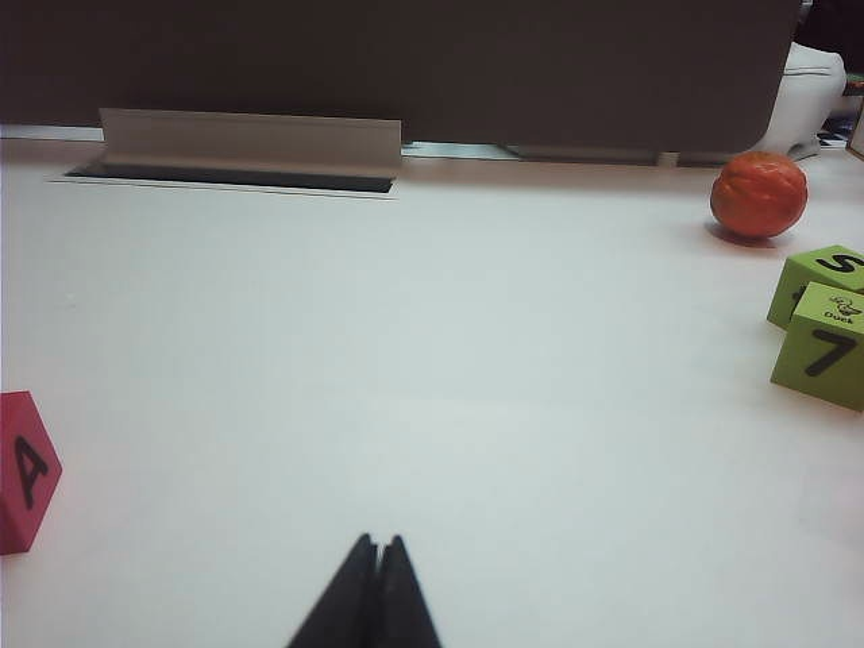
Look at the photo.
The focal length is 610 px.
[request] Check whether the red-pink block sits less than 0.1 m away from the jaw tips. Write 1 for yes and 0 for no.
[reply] 0
